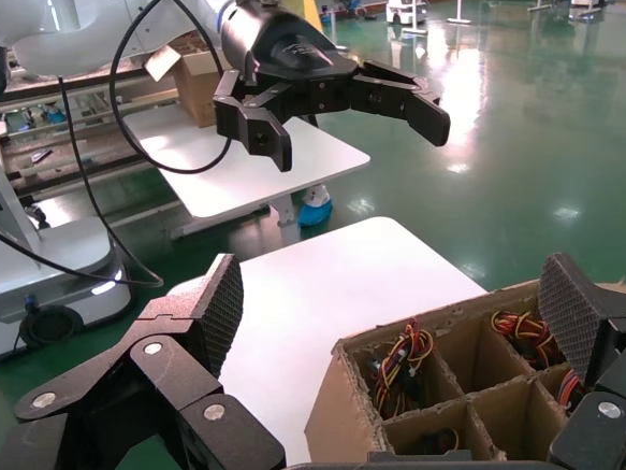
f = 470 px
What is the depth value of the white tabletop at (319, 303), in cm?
~91.1 cm
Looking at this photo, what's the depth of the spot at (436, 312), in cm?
~49.8 cm
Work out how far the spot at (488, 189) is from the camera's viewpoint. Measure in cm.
~240.9 cm
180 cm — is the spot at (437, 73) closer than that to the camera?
No
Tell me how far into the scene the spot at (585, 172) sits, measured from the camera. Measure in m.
~2.427 m
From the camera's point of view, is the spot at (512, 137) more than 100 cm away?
Yes
